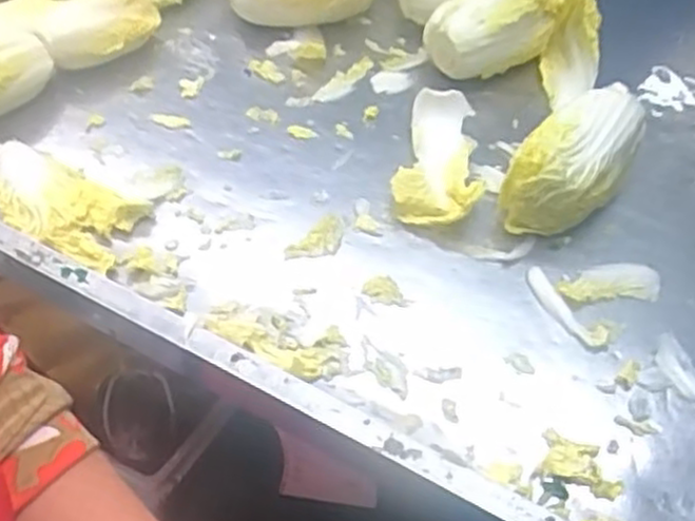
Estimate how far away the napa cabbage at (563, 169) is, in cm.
61.3
